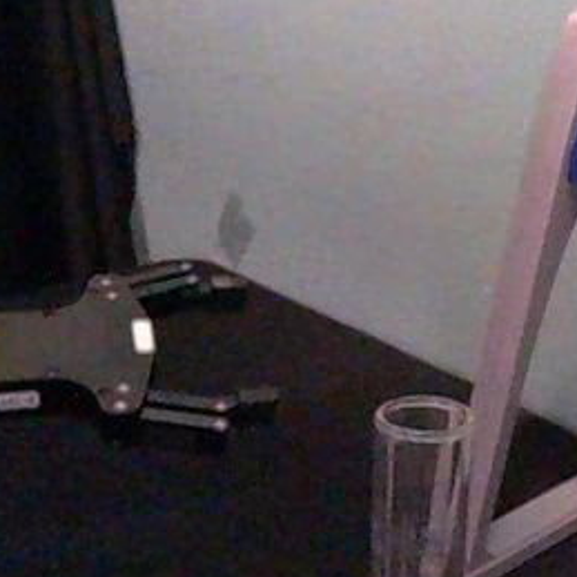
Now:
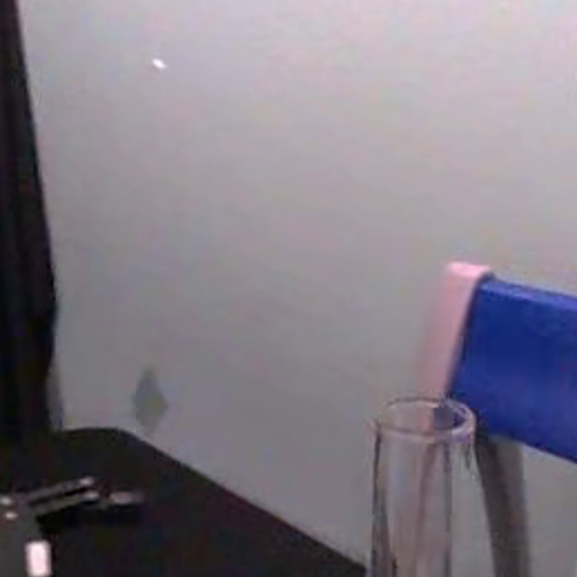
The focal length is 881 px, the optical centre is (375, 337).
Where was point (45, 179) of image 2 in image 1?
[118, 2]
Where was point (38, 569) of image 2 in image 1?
[145, 345]
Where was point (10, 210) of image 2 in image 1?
[84, 36]
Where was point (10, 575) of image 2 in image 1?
[116, 350]
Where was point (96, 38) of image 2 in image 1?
out of view
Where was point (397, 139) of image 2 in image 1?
out of view
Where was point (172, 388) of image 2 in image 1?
[258, 213]
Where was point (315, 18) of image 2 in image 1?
out of view
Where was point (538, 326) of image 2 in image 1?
out of view
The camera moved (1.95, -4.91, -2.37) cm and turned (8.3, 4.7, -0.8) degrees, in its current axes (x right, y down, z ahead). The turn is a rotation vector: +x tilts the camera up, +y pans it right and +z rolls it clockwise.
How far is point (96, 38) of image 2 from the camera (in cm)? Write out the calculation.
Match in image 1: out of view, so can't triangulate
Estimated depth ~ 83.4 cm
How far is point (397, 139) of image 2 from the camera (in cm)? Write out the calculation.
Match in image 1: out of view, so can't triangulate
Estimated depth ~ 58.2 cm
